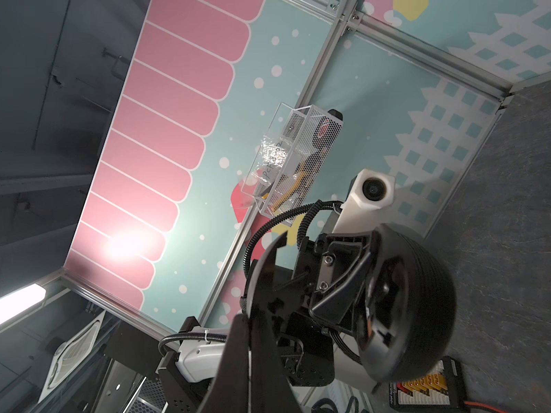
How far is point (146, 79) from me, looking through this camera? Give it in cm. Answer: roughly 64.4 cm
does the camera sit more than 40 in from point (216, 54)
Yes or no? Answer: no
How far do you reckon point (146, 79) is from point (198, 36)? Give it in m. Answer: roughly 0.194 m
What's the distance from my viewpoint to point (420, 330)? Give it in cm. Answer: roughly 9.4 cm
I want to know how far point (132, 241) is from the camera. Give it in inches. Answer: roughly 28.6 in
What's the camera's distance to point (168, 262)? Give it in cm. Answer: roughly 73.5 cm
